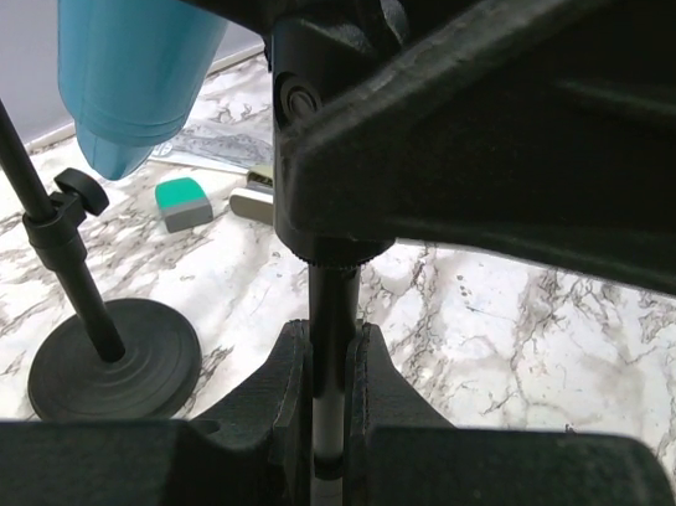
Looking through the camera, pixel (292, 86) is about 76 mm away.
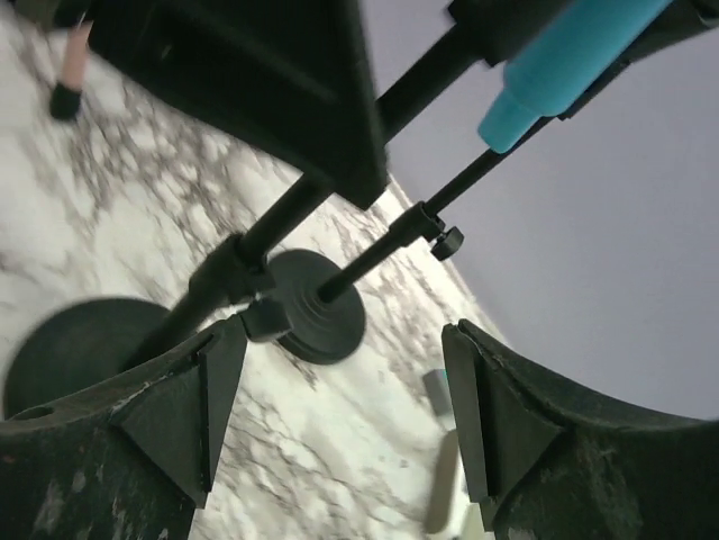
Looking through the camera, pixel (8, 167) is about 285 mm away.
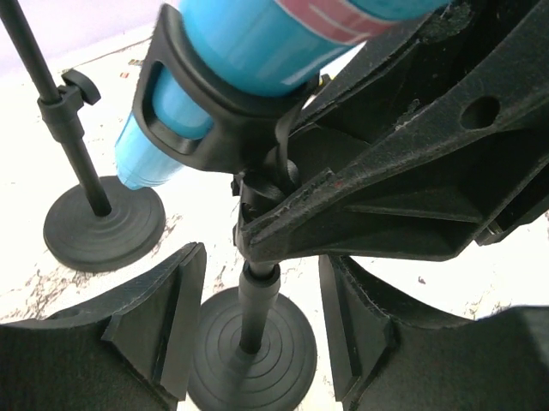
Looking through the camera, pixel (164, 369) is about 93 mm away.
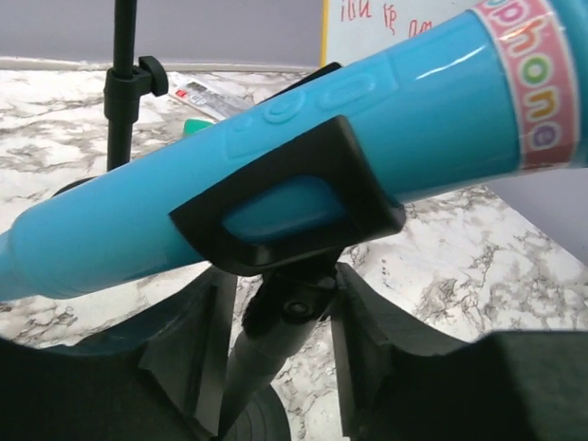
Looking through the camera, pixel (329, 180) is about 74 mm away.
